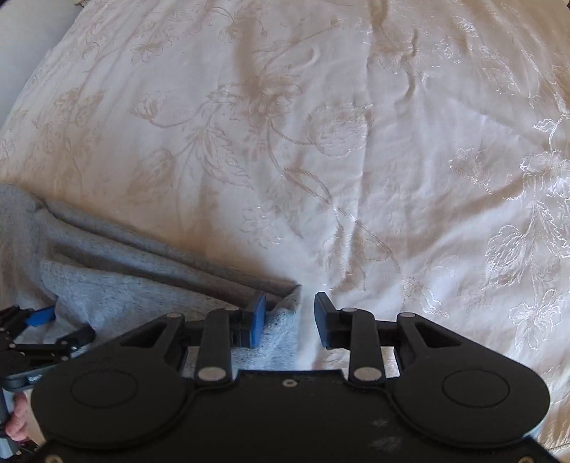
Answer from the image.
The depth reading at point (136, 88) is 250mm.
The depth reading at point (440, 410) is 40mm.
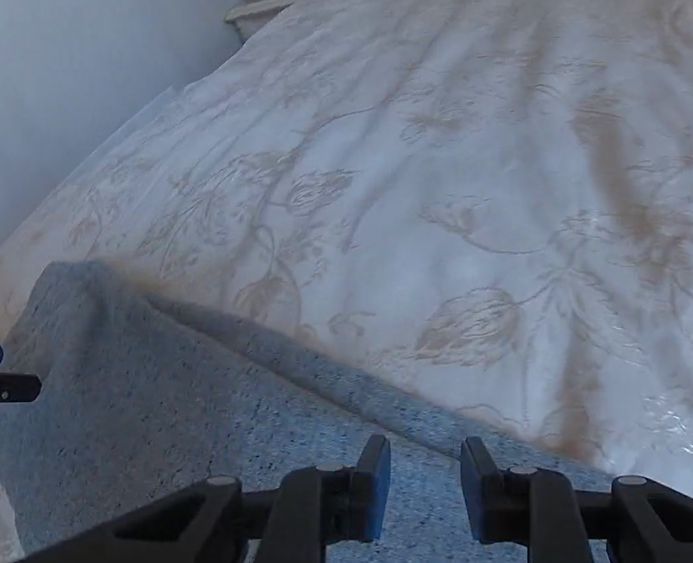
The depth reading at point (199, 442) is 263mm.
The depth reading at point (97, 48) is 1307mm.
